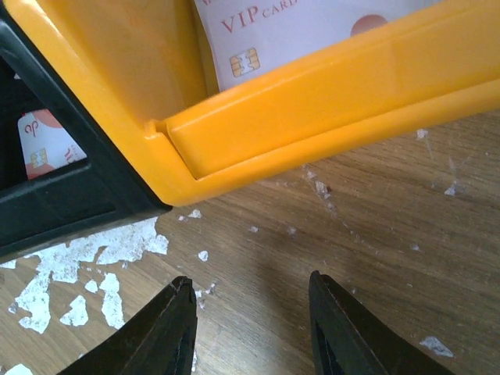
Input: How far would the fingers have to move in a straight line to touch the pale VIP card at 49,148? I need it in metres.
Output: 0.134 m.
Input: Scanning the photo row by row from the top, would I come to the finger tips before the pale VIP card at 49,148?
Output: No.
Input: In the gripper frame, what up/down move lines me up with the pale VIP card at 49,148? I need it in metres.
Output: Up: 0.021 m.
